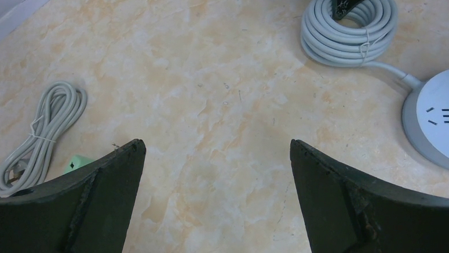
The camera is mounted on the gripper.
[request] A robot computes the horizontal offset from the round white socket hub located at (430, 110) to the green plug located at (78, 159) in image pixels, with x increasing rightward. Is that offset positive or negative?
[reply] negative
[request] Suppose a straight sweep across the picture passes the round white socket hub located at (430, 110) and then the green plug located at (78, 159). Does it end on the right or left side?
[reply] left
